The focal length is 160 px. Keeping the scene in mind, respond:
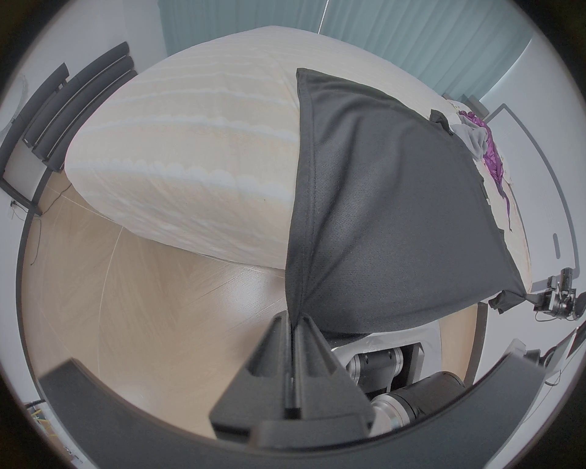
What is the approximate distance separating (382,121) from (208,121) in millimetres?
272

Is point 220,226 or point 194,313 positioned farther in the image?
point 194,313

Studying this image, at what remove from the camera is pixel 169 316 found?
0.421 meters

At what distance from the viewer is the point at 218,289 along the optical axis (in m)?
0.482

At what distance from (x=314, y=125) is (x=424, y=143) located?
0.231m

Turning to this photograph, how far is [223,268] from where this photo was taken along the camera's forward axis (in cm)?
50.4

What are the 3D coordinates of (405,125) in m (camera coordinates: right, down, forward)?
(0.217, -0.209, 0.225)

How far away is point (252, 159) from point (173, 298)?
552 millimetres

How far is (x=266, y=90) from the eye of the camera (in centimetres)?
19.5

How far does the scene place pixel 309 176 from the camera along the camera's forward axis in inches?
5.63

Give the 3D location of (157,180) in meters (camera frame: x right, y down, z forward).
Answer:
(-0.157, -0.064, 0.144)

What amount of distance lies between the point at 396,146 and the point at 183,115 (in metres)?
0.307

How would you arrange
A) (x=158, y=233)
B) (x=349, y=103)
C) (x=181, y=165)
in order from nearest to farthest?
(x=181, y=165)
(x=349, y=103)
(x=158, y=233)

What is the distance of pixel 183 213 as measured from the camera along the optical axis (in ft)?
0.599

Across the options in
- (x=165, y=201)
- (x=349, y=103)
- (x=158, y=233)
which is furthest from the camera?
(x=158, y=233)

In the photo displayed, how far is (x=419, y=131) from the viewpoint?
0.754 ft

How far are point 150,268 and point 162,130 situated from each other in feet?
1.740

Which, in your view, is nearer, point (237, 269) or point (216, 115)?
point (216, 115)

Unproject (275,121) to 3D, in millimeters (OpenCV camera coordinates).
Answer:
(-21, -143, 174)

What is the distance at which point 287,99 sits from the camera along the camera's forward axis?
194 millimetres

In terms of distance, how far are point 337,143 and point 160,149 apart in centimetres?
20.8

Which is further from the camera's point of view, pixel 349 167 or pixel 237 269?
pixel 237 269

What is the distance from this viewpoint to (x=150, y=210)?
0.647 ft
